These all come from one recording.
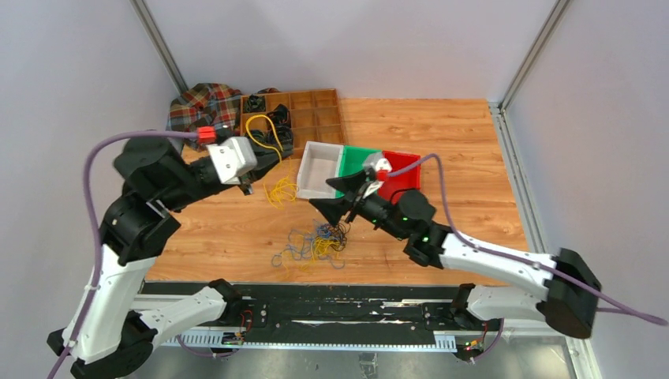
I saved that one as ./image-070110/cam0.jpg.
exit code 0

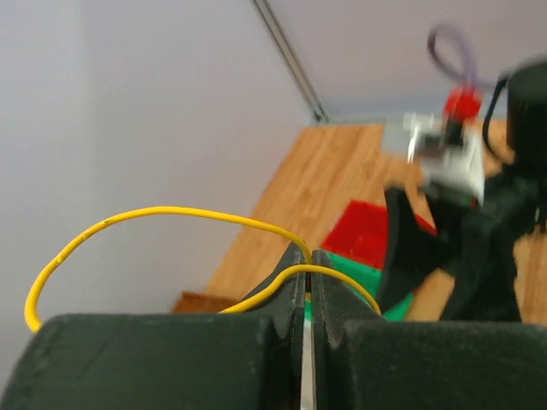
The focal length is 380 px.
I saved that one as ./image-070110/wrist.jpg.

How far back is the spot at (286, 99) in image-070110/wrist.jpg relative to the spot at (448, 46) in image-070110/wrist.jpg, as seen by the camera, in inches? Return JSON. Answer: {"answer_in": 10.3}
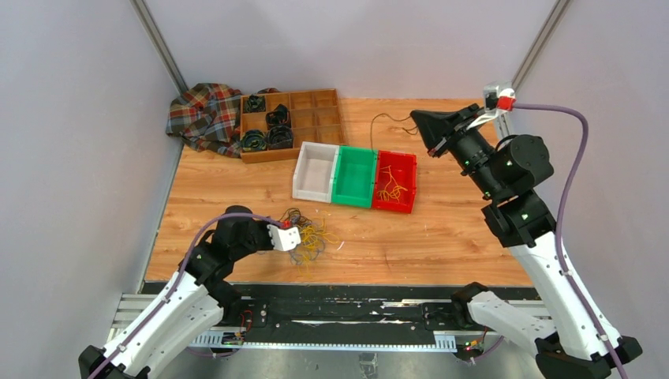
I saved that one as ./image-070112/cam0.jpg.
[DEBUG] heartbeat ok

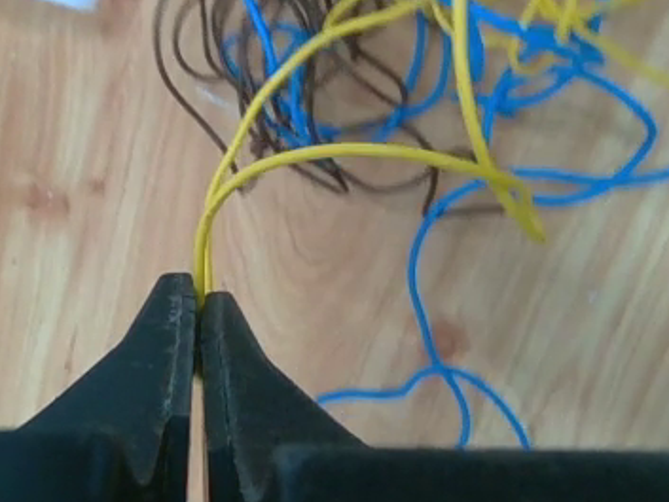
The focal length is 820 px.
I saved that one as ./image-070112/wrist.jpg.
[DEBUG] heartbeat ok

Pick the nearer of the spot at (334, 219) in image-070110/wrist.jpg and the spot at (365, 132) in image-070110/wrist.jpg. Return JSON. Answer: {"answer": "spot at (334, 219) in image-070110/wrist.jpg"}
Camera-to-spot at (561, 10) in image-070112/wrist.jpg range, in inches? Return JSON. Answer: {"answer_in": 8.5}
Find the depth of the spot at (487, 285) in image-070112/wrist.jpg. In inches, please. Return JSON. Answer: {"answer_in": 9.3}
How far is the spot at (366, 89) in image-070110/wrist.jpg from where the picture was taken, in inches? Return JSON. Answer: {"answer_in": 38.7}
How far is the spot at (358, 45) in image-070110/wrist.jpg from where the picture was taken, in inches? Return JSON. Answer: {"answer_in": 35.1}
